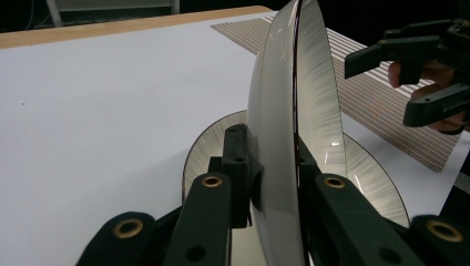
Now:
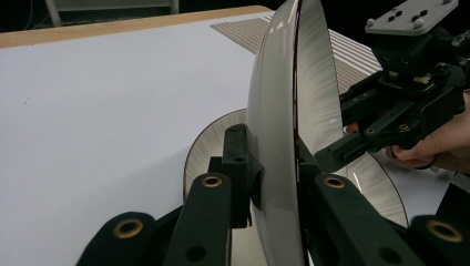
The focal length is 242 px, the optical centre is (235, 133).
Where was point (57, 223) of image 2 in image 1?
[54, 225]
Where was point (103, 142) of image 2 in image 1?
[102, 143]
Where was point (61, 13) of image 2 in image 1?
[62, 14]
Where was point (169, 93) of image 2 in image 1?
[168, 94]
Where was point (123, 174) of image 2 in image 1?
[122, 176]
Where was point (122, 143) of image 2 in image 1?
[121, 144]
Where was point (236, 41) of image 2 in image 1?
[237, 41]
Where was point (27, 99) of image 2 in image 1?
[26, 99]
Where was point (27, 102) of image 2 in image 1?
[26, 103]
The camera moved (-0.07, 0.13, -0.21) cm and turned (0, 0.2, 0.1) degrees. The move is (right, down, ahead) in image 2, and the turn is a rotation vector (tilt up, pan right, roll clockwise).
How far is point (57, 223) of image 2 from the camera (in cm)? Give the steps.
Same point in image 1: (54, 225)
Lens distortion: small
With the camera's turn undone = (54, 225) rotated by (0, -0.2, -0.1) degrees = (53, 226)
Parallax in x = 53 − 57 = -4 px, too small to triangulate
Depth ≈ 18.1 cm
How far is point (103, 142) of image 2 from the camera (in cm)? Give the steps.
Same point in image 1: (102, 143)
Lens distortion: small
With the camera's turn undone = (102, 143) rotated by (0, -0.2, -0.1) degrees = (101, 143)
Parallax in x = 101 − 103 = -2 px, too small to triangulate
Depth ≈ 24.3 cm
